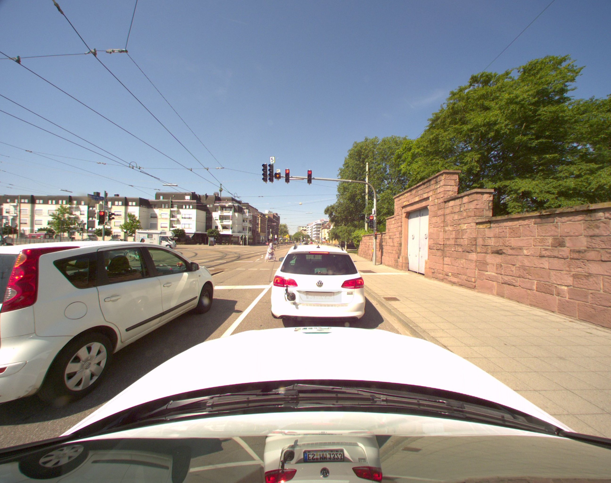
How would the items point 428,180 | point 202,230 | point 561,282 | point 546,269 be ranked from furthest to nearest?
point 202,230 > point 428,180 > point 546,269 > point 561,282

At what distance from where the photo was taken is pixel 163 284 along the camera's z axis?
3488 mm

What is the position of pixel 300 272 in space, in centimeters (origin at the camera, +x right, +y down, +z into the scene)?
(-16, 53, 377)

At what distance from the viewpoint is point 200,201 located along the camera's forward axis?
235 feet

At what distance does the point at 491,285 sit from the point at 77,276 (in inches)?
313

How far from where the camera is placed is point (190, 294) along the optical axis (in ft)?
13.7

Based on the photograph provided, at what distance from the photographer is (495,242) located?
578cm

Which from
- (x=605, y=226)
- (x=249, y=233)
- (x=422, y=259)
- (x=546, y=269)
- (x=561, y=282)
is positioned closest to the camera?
(x=605, y=226)

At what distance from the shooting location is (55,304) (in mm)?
2082

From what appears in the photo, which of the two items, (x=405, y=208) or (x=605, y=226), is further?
(x=405, y=208)

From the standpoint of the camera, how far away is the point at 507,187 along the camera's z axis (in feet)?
36.8

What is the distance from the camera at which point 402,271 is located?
11.3 m

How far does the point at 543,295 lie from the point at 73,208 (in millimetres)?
89725

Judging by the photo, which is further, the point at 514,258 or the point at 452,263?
the point at 452,263

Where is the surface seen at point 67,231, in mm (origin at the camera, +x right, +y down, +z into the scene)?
(-57369, -2086, 54056)

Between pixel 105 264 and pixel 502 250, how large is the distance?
25.1ft

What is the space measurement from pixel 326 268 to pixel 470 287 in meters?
5.28

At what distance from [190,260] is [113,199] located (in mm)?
76975

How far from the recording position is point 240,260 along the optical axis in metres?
17.6

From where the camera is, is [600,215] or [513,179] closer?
[600,215]

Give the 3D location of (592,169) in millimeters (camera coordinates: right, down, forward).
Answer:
(14135, -3473, 11451)

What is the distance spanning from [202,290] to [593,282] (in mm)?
6982

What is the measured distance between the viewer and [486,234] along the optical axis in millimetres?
6087
